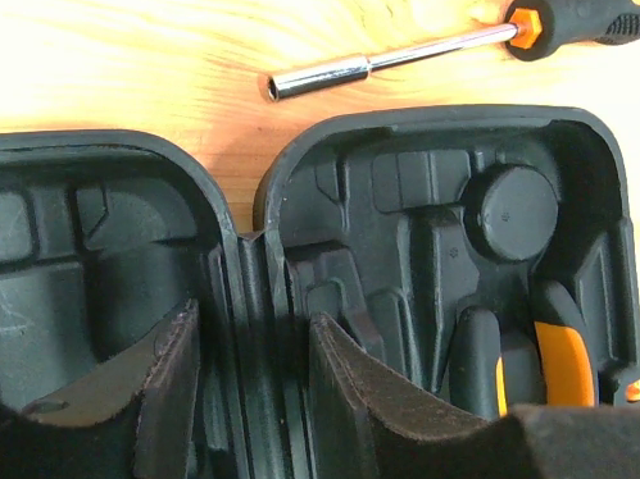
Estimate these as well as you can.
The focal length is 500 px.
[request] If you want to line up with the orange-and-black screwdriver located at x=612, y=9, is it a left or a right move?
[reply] Right
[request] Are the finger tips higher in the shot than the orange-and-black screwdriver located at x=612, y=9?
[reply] No
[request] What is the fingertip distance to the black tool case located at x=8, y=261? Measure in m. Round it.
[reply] Approx. 0.07 m
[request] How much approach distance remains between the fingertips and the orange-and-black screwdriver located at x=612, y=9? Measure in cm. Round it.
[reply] Approx. 11 cm
